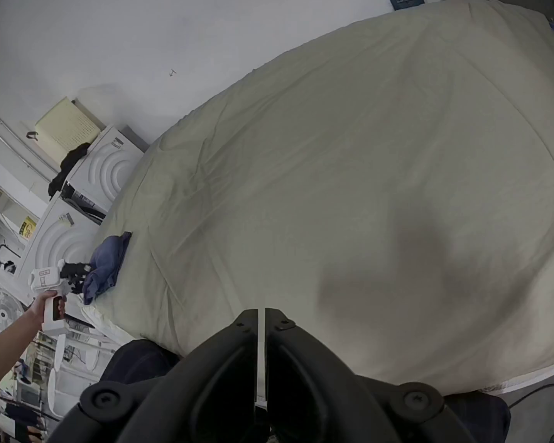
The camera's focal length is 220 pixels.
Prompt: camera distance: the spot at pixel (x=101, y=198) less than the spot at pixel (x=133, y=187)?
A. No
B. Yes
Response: A. No

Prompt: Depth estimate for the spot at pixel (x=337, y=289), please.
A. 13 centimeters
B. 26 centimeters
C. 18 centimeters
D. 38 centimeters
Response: C. 18 centimeters

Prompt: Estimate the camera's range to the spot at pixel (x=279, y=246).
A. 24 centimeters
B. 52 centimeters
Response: A. 24 centimeters

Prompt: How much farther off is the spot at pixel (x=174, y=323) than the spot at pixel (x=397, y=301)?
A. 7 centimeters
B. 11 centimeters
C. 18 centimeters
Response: B. 11 centimeters

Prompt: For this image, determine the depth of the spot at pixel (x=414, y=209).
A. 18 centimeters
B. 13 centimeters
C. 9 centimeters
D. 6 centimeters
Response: A. 18 centimeters

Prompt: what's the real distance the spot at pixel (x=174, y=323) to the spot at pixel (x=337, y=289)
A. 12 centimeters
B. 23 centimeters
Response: B. 23 centimeters

